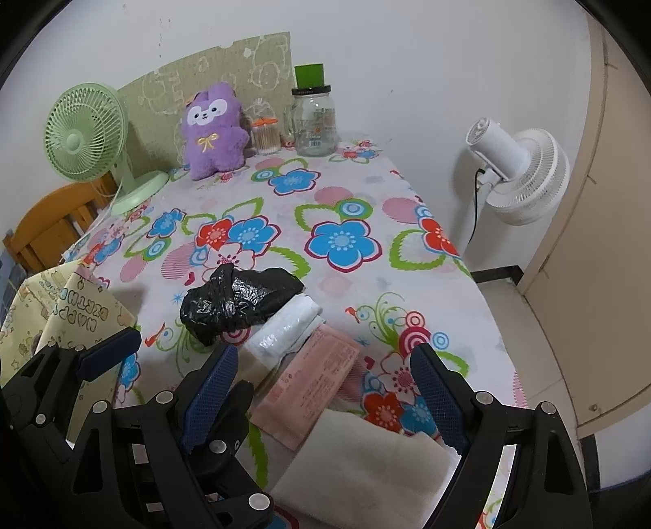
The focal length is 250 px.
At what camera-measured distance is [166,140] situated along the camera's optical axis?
474mm

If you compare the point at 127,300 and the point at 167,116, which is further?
the point at 167,116

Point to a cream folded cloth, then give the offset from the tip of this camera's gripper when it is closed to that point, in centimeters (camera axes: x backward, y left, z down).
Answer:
(358, 468), offset (1.8, -1.9, 7.1)

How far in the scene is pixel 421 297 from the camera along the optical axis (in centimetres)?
21.4

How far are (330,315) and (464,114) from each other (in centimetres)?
67.6

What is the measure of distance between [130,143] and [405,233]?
703 millimetres

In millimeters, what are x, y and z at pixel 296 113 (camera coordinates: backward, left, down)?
(-390, 50, -305)

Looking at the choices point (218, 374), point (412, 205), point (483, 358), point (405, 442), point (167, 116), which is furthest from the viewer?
point (167, 116)

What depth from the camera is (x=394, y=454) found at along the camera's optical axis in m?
0.114

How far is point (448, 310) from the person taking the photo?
20.2 cm

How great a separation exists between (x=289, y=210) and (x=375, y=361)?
0.222 m

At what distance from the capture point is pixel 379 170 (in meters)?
0.387

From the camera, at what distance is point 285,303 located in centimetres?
20.6

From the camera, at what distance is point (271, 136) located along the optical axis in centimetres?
45.9

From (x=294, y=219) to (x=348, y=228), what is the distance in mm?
70

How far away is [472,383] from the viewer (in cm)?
15.6

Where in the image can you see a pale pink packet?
(313, 391)

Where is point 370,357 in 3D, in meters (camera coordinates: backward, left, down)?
(-0.182, -0.036, 0.059)

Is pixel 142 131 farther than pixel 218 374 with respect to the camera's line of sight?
Yes
